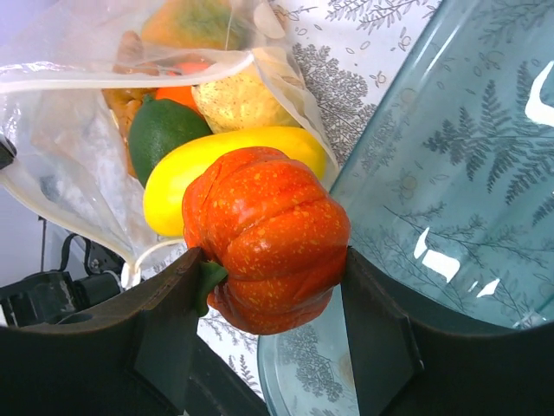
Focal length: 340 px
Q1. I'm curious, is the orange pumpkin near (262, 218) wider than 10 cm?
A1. no

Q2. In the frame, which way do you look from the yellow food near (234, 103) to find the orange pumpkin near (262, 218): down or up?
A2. down

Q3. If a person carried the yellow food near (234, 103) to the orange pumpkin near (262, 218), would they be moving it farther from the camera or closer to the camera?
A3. closer

